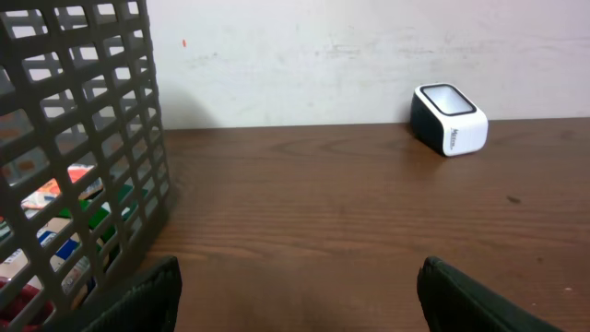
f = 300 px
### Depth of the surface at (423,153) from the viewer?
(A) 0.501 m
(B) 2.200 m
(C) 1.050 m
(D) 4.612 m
(A)

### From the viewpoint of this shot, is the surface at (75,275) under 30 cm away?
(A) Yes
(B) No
(A)

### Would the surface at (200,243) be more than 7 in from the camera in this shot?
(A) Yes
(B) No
(A)

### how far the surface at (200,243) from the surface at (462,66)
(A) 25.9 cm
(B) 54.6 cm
(B)

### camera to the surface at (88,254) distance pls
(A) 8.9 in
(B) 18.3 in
(A)

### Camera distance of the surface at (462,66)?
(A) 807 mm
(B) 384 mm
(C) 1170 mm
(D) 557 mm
(D)

